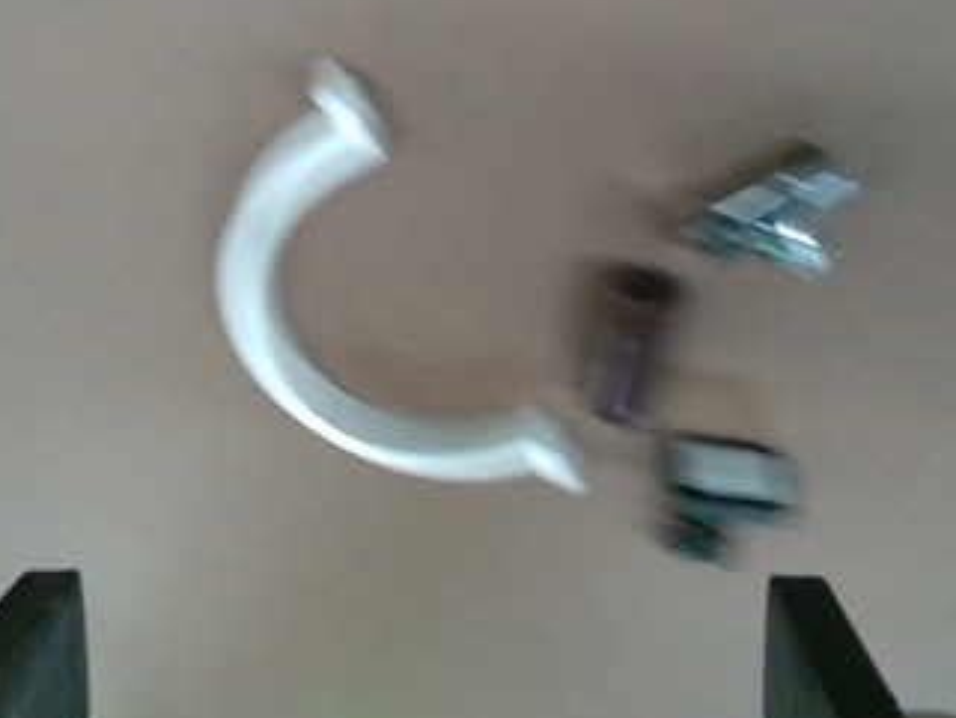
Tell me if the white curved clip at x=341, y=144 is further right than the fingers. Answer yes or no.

no

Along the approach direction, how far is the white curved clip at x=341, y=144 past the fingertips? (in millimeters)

260

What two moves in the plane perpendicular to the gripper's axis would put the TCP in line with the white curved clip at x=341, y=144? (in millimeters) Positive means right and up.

(-47, 61)

